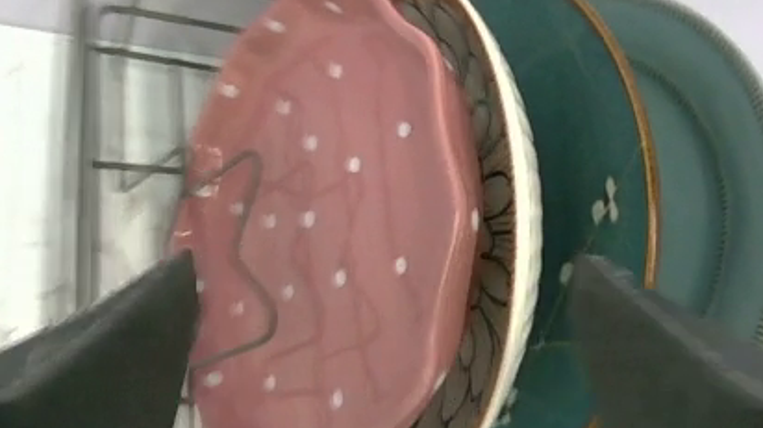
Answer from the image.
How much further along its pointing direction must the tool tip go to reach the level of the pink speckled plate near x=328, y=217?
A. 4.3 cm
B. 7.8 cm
B. 7.8 cm
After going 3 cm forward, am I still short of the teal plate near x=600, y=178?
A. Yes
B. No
A. Yes
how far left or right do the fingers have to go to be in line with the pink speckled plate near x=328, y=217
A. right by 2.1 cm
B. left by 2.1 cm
B. left by 2.1 cm
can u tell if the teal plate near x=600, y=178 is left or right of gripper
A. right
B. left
A. right
